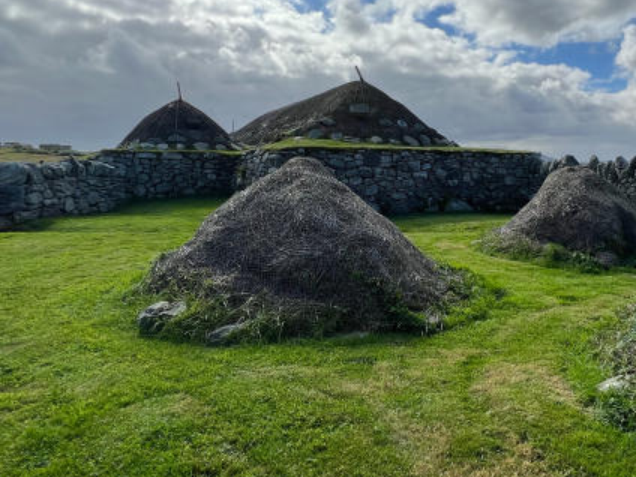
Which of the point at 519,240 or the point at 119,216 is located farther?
the point at 119,216

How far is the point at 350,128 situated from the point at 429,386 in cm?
2204

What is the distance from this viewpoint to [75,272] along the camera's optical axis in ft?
33.1

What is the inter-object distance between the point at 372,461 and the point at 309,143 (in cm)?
1776

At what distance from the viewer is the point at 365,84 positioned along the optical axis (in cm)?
2857

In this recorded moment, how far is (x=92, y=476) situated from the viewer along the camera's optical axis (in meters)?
3.86

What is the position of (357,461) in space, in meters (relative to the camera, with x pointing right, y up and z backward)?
(0.34, -1.64, -3.73)

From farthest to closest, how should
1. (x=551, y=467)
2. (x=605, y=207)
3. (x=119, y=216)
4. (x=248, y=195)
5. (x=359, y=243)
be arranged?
(x=119, y=216) → (x=605, y=207) → (x=248, y=195) → (x=359, y=243) → (x=551, y=467)

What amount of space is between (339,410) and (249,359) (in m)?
1.55

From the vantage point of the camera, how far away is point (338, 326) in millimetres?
6479

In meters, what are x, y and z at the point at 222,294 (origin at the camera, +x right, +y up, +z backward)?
(-1.18, -0.72, -6.92)

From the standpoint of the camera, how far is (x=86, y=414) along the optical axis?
4690mm

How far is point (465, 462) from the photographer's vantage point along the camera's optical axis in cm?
360

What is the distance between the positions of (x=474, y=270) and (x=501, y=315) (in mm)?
2286

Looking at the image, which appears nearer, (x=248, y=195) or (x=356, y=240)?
(x=356, y=240)

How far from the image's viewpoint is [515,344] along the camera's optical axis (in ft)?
18.9

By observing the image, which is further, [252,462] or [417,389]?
[417,389]

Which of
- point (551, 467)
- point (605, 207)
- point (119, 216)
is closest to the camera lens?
point (551, 467)

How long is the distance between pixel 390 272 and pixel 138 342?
3295 mm

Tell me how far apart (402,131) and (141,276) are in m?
20.0

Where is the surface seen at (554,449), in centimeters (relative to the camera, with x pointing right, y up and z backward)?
(185, -163, -361)

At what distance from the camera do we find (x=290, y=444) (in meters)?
4.02

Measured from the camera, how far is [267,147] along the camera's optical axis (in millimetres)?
21444
